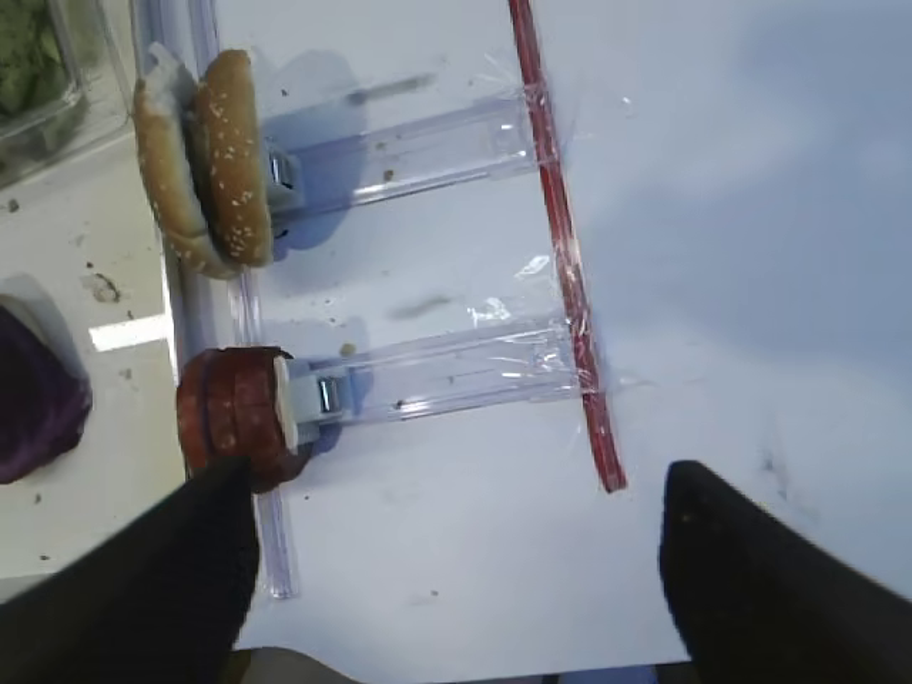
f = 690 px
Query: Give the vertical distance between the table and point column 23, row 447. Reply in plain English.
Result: Relative to the table, the height of point column 23, row 447 is 0.8 inches.
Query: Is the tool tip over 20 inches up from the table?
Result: no
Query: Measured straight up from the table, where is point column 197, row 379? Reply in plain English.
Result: Measured up from the table, point column 197, row 379 is at 2.3 inches.
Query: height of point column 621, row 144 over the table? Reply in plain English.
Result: Measured up from the table, point column 621, row 144 is at 0.0 inches.
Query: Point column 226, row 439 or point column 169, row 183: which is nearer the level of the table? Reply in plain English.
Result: Of point column 226, row 439 and point column 169, row 183, point column 226, row 439 is lower.
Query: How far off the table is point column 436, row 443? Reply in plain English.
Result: Point column 436, row 443 is 0.0 inches above the table.
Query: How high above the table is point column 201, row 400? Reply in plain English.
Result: Measured up from the table, point column 201, row 400 is at 2.4 inches.
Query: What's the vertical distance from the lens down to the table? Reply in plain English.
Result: The lens's height over the table is 13.0 inches.
